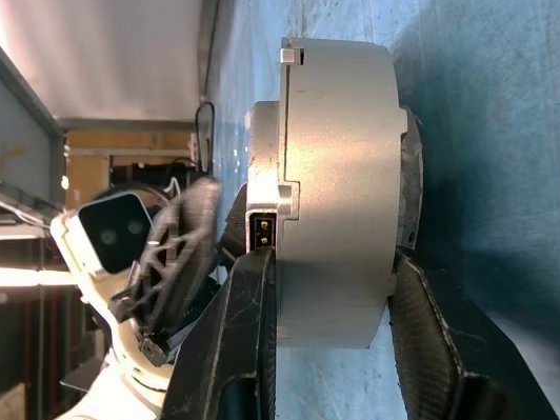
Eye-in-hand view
1. the camera and the housing at column 337, row 122 less than 20 cm apart?
yes
2. What's the camera-distance offset of the surface at column 171, row 63 beyond the surface at column 404, row 367, in cm?
94.2 cm.
3. Estimate the true distance between the surface at column 171, row 63 and the housing at column 337, row 122. In cm, please.
Roughly 103.3 cm.
4. I'm trying to tell which is farther from the camera, the surface at column 126, row 345 or the surface at column 551, row 327.
The surface at column 126, row 345 is further away.
5. Judging by depth only, is the surface at column 342, row 181 nearer to the viewer than the surface at column 72, row 220?
yes
6. How far is the surface at column 476, row 204 from me, looking through this camera, in cm?
Around 10.3 cm.
